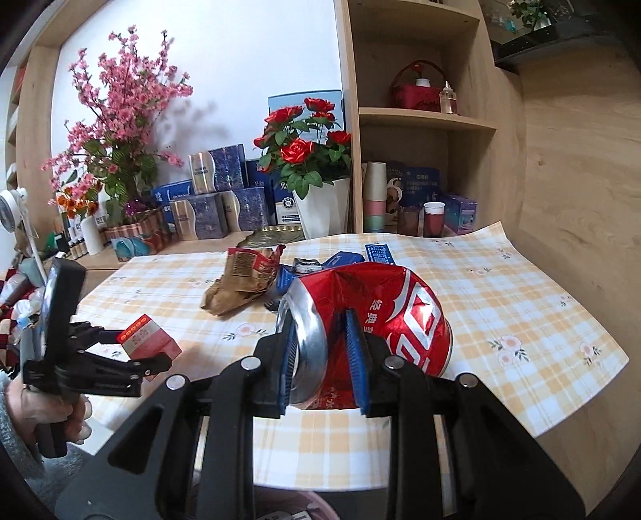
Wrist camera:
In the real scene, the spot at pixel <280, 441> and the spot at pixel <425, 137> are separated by 1.01 meters, point to point.
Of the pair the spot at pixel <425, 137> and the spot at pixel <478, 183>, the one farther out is the spot at pixel <425, 137>.
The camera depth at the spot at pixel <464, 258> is 0.53 meters.
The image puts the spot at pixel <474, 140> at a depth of 0.62 meters.
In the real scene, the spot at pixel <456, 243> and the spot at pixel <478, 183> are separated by 0.25 meters, point to point.
